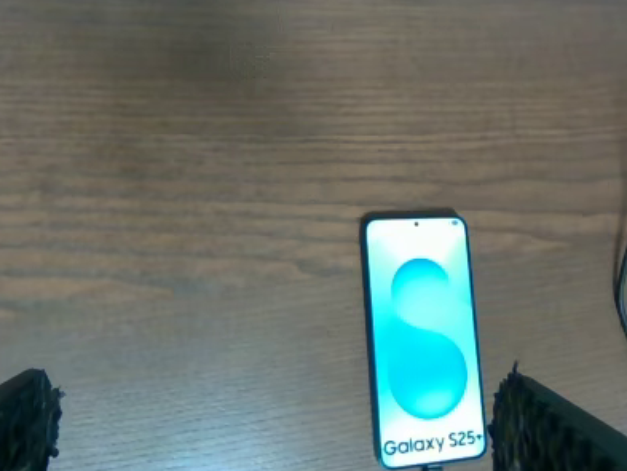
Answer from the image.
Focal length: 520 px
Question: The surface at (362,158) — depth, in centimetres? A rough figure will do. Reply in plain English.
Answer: The surface at (362,158) has a depth from the camera of 35 cm.

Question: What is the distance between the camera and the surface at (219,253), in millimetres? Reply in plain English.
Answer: The depth of the surface at (219,253) is 317 mm.

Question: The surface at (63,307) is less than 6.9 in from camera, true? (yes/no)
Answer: no

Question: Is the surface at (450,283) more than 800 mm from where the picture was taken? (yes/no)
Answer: no

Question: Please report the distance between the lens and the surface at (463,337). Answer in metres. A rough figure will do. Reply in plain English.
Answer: In this image, the depth of the surface at (463,337) is roughly 0.35 m.

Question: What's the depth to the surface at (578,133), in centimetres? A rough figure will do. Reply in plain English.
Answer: Relative to the camera, the surface at (578,133) sits at a depth of 41 cm.

